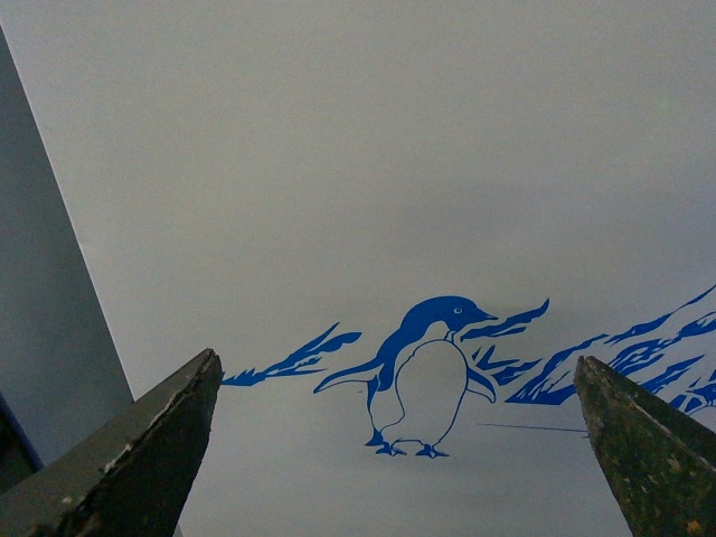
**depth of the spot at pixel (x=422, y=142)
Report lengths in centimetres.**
The camera is 18.9cm from the spot at pixel (x=422, y=142).

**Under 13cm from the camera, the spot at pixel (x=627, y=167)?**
Nope

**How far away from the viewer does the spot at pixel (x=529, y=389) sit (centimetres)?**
Roughly 25.6cm from the viewpoint.

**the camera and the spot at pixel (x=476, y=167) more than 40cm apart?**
Nope

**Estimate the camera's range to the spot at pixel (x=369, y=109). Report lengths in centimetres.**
18.3cm, roughly.

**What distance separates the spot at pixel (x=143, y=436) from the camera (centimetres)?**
I'd estimate 7.0cm.

